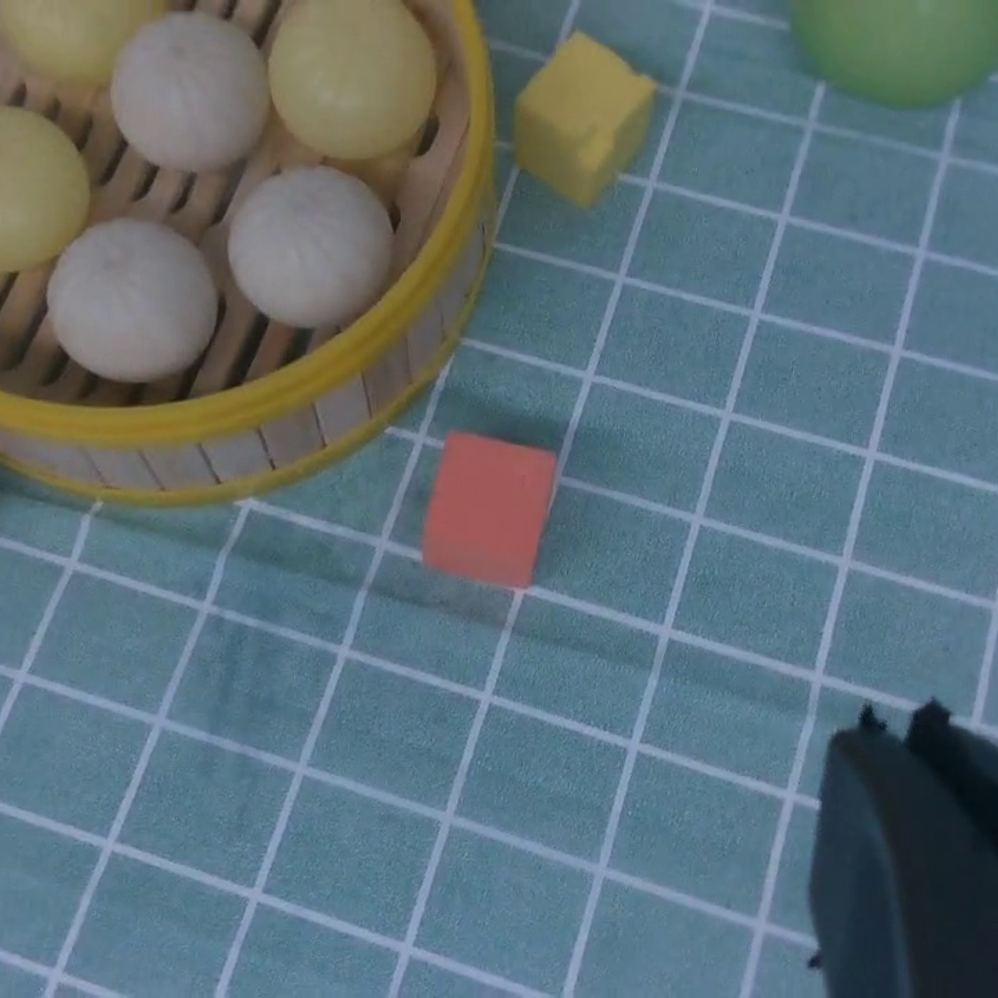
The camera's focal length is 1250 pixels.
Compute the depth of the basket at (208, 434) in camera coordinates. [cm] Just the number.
38.2
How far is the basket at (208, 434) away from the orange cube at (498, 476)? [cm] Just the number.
9.0
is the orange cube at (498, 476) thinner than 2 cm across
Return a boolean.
false
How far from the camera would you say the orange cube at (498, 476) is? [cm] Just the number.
39.3
